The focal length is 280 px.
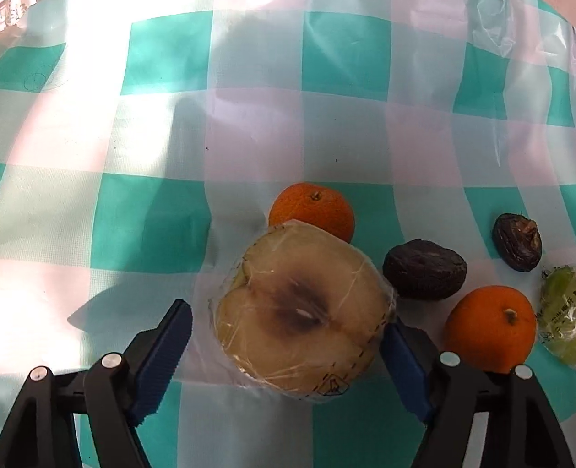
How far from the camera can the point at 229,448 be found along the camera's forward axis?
3.49 inches

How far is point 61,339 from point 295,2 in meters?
0.214

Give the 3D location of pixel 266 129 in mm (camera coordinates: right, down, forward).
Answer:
(-12, -60, 154)

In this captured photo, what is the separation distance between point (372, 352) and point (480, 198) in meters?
0.142

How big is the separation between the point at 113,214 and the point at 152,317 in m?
0.050

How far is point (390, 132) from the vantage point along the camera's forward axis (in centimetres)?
16.4

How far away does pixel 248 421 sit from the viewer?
0.096 meters

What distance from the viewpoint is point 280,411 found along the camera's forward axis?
99 millimetres

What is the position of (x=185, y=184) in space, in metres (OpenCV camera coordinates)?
(-0.054, -0.026, 0.141)

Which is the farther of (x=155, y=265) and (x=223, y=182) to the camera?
(x=223, y=182)

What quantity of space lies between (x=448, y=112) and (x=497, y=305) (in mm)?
141

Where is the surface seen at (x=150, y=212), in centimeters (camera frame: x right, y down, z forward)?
(-6.3, -1.0, 11.9)

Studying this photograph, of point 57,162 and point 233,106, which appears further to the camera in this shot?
point 233,106

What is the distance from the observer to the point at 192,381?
0.348ft

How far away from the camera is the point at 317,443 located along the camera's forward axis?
9.0cm

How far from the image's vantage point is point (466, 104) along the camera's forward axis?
16.0cm

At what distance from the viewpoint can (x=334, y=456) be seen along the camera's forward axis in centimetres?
8.6

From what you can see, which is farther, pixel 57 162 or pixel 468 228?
pixel 468 228

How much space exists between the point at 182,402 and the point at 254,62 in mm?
181

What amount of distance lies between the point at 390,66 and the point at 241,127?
4.03 inches

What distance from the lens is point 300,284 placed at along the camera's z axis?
9.7 centimetres
